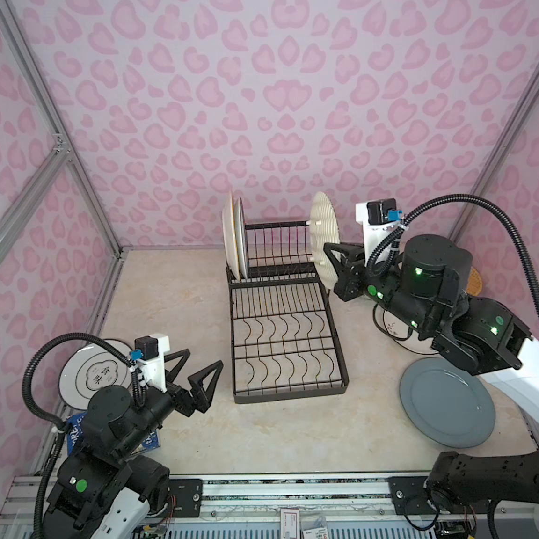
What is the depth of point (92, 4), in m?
0.736
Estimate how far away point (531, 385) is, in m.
0.386
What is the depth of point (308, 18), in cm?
77.2
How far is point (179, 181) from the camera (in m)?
1.068
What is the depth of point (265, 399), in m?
0.862
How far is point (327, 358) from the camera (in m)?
0.936
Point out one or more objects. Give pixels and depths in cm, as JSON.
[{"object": "white plate orange sunburst", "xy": [244, 256], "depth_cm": 92.4}, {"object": "star plate yellow rim", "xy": [229, 218], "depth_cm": 72.5}]
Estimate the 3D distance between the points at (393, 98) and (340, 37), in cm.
20.1
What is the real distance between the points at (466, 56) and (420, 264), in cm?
72.8
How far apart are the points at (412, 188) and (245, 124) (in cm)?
55.1
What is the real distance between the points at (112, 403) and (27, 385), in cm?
10.6
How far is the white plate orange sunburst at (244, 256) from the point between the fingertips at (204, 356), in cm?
33.7
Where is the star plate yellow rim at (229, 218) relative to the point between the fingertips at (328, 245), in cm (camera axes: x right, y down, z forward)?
-18.0, -6.9, 14.2
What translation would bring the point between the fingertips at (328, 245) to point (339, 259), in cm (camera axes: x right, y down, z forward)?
1.7, 2.3, -1.3
